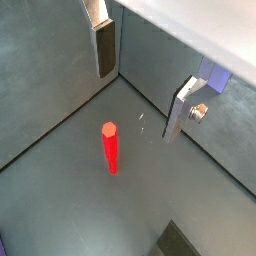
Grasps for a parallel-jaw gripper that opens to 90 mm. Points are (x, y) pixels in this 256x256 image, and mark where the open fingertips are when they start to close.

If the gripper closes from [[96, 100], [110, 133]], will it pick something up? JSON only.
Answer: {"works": false, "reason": "finger_hits_object"}

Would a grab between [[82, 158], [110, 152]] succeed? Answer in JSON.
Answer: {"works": false, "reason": "finger_hits_object"}

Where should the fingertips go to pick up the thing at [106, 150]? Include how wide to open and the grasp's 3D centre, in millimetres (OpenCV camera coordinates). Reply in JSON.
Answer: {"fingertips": [[97, 147], [124, 142]], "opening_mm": 44, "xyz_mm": [-23, 19, 256]}

